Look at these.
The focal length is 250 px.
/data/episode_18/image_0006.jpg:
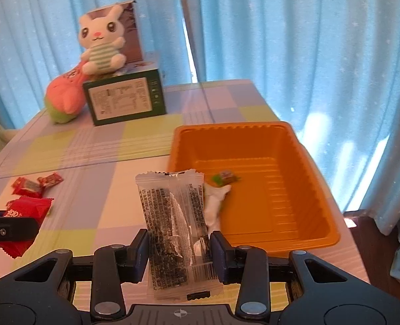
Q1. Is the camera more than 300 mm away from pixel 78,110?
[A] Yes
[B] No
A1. A

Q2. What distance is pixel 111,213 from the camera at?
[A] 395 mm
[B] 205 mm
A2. A

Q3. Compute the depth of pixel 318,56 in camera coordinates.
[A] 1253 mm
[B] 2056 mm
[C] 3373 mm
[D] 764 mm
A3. D

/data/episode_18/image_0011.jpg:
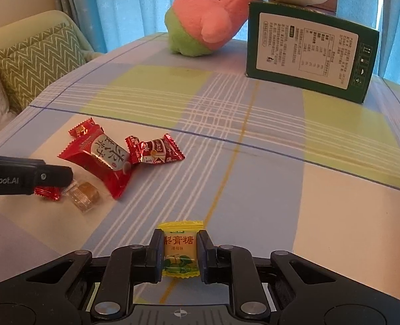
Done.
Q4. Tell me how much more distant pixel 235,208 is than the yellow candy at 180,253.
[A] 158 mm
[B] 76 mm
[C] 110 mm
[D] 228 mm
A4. B

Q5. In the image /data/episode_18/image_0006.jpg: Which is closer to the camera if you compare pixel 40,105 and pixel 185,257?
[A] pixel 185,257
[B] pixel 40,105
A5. A

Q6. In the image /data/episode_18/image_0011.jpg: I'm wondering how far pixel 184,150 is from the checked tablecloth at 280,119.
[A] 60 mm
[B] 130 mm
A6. B

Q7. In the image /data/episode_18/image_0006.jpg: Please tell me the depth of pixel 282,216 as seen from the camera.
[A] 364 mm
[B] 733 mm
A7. A

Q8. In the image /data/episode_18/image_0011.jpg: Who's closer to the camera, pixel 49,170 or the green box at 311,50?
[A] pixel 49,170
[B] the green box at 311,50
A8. A

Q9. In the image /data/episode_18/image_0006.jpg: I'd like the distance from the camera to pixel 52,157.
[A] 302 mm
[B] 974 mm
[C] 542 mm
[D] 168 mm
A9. C

